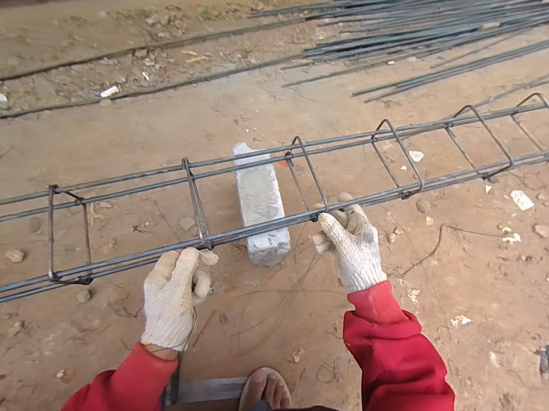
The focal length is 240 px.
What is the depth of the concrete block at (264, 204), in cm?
52.7
